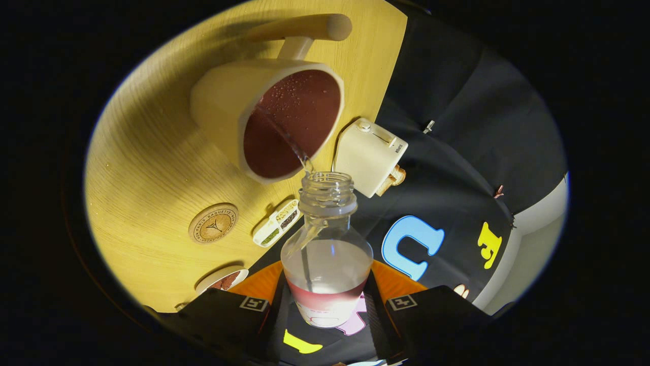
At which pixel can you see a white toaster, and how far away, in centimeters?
column 369, row 155, 36.4 centimetres
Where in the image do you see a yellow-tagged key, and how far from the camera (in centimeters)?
yellow-tagged key not found
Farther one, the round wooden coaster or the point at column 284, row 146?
the round wooden coaster
